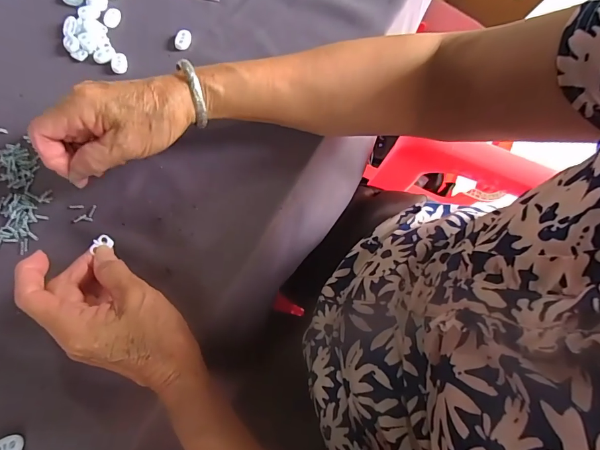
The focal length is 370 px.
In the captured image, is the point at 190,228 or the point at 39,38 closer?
the point at 190,228

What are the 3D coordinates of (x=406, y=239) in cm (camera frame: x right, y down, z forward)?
(9.5, 1.5, 35.1)

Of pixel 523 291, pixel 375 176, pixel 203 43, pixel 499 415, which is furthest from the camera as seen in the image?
pixel 375 176

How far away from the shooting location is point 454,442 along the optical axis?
0.214m

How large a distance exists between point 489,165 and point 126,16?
416 mm

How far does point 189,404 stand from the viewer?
227 mm

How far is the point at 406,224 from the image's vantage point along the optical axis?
0.384 m

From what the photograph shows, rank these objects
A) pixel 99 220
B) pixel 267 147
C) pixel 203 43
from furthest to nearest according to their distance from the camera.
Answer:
pixel 203 43 → pixel 267 147 → pixel 99 220

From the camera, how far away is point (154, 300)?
0.801 ft

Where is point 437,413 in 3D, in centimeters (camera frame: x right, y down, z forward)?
(8.4, 11.9, 23.4)

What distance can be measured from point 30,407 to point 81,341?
0.334ft

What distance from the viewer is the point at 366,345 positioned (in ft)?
0.990

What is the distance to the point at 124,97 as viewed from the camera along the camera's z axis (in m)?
0.271

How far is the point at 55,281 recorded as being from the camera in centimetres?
24.9

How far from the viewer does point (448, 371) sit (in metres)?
0.232

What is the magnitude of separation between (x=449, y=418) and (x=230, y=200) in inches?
9.29

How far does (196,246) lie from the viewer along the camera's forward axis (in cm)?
31.5

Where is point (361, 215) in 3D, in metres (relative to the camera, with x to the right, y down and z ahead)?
(0.067, -0.009, 0.432)

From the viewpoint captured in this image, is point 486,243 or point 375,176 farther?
point 375,176

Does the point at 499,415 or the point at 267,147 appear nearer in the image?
the point at 499,415

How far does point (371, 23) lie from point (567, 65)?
0.774 feet

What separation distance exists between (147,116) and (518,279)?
273 millimetres

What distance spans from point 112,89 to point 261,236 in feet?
0.541
